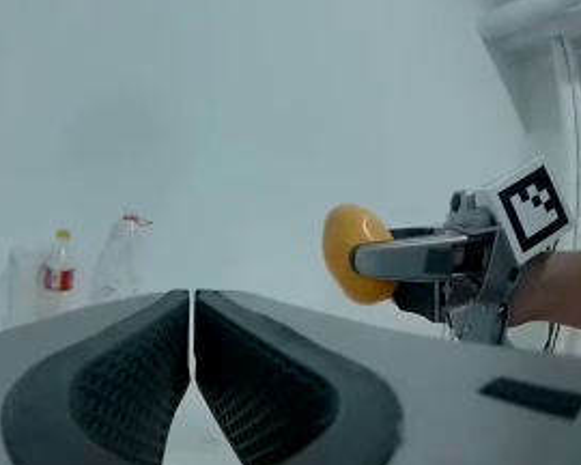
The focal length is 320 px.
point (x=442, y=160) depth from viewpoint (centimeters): 134.3
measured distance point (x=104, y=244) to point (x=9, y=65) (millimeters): 490
